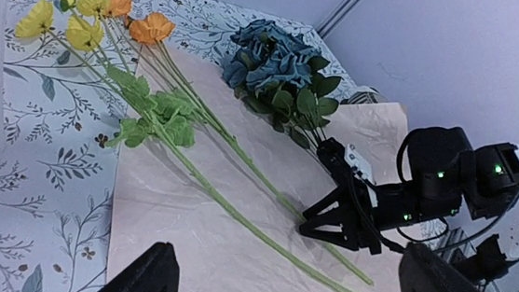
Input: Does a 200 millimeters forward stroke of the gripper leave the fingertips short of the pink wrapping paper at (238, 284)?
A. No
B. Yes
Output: A
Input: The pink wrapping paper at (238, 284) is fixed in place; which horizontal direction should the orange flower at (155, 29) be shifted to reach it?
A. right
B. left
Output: A
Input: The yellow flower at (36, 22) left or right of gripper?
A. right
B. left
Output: B
